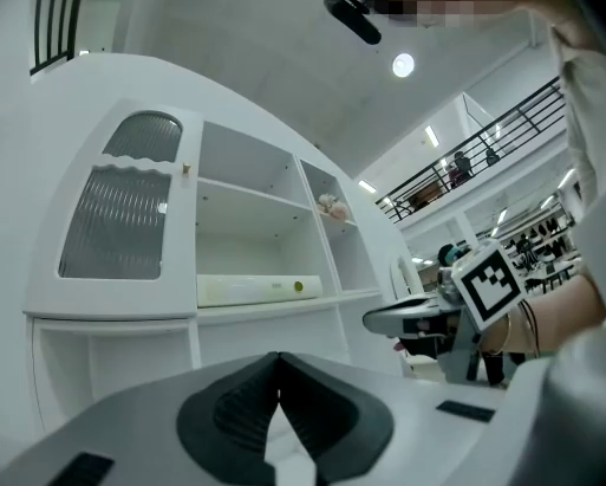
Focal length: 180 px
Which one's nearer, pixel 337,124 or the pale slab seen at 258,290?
the pale slab seen at 258,290
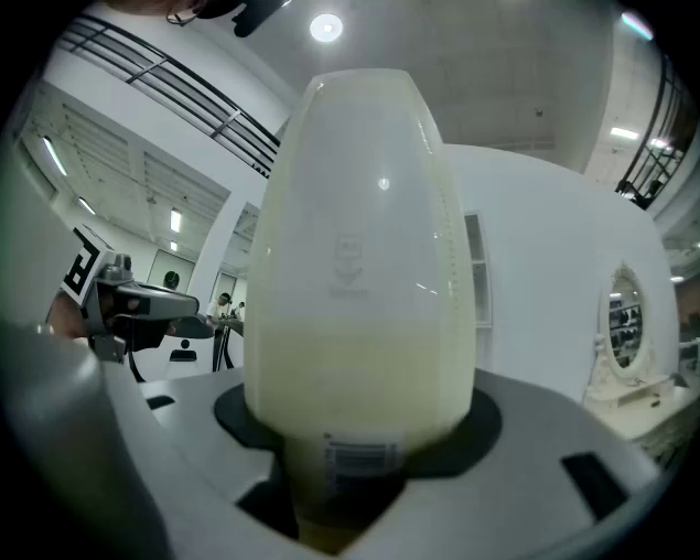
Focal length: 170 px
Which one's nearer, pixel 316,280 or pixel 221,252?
pixel 316,280
